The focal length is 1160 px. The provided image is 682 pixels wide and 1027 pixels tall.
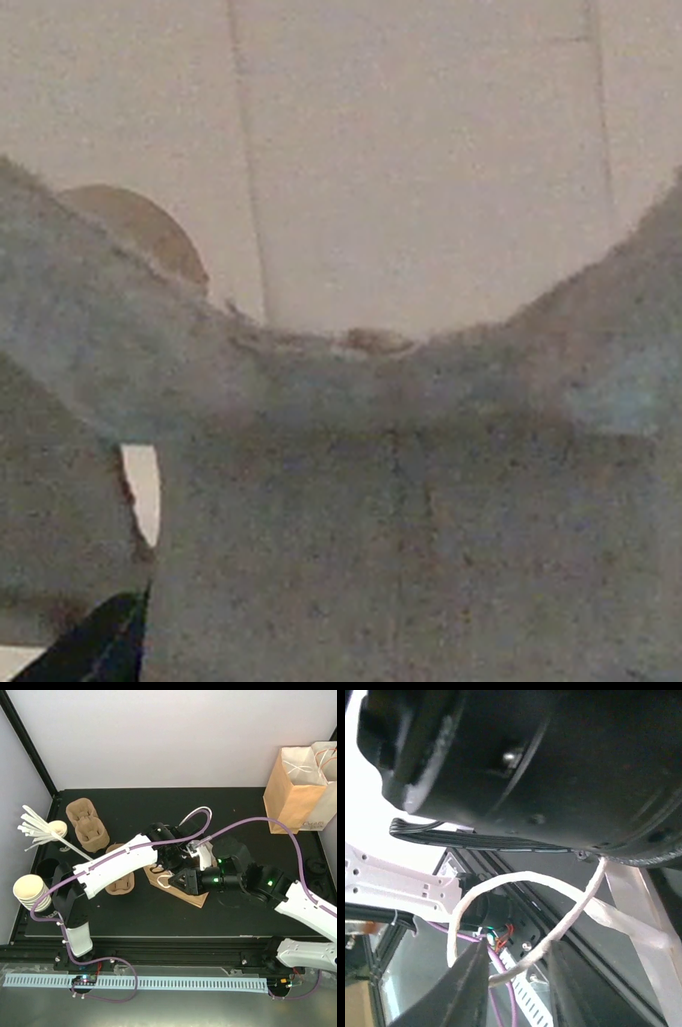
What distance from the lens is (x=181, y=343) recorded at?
75mm

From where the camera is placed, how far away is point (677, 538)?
7.9cm

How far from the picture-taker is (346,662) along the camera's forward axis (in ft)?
0.258

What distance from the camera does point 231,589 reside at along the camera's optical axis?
0.080m

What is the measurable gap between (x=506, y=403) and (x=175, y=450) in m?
0.023

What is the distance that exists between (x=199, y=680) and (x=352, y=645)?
1.0 centimetres

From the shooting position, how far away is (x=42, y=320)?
73mm

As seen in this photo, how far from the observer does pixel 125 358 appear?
0.242ft

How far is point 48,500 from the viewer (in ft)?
0.369

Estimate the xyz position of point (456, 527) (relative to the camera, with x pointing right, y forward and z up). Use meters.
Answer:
(0.008, 0.079, -0.012)

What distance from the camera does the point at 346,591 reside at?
0.261 ft

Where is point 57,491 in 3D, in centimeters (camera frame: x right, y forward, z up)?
(-2.6, 11.2, -1.4)

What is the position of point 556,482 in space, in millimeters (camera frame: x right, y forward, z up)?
(15, 79, -10)

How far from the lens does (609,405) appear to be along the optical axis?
0.241ft
